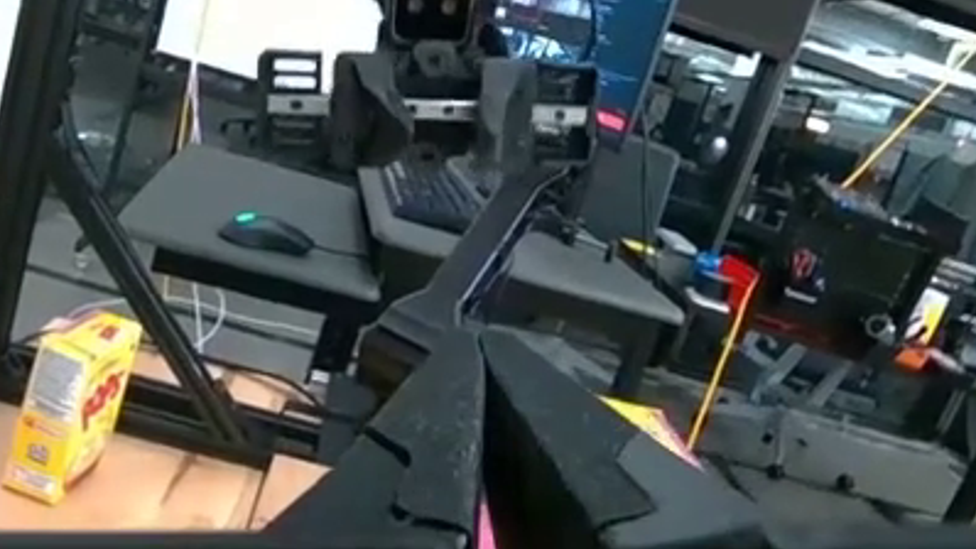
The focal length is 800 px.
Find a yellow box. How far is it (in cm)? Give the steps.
Location: (87, 351)
Endpoints: (43, 502), (100, 312)
Size in pixels = √((100 − 43)² + (502 − 312)²) = 198 px
True size ≈ 14.2 cm
Depth = focal length × true size / size in pixels = 800 × 14.2 / 198 = 57.4 cm
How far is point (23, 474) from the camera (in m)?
0.572
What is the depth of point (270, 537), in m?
0.036
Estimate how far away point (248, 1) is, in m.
3.054
